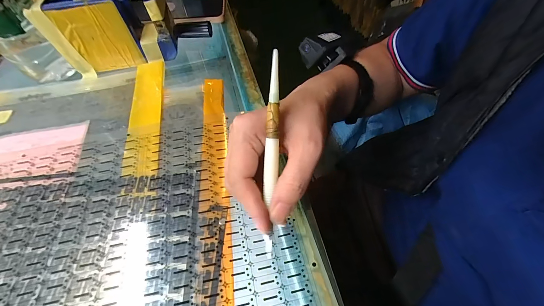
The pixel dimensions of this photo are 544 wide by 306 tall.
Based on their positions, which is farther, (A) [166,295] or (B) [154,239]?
(B) [154,239]

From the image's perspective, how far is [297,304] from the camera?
0.173m

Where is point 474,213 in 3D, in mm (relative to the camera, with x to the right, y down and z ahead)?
(166, 49, 203)

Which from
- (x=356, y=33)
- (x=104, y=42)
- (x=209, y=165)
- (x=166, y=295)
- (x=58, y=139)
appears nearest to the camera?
(x=166, y=295)

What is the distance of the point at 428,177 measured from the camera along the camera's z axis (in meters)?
0.243

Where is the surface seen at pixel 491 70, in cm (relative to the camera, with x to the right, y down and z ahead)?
(16.8, -6.3, 18.9)

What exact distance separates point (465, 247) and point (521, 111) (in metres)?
0.123

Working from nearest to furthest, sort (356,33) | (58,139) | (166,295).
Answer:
1. (166,295)
2. (58,139)
3. (356,33)

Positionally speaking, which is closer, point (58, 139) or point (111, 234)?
point (111, 234)

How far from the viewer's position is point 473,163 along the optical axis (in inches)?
7.84

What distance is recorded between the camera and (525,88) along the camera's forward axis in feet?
0.569

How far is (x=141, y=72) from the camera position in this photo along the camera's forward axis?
12.31 inches

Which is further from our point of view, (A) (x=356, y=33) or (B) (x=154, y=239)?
(A) (x=356, y=33)

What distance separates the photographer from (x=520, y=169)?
0.178 metres

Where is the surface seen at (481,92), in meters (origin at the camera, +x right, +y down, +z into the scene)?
(0.166, -0.048, 0.197)

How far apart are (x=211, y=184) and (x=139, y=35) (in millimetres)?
234

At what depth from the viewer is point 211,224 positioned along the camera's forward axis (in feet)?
0.660

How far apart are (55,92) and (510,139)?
0.458m

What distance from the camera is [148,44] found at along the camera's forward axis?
30.7cm

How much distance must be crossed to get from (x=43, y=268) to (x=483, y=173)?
0.342 metres

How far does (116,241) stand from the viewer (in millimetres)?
192

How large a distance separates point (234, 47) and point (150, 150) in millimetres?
192

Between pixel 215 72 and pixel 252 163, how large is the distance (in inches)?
18.34
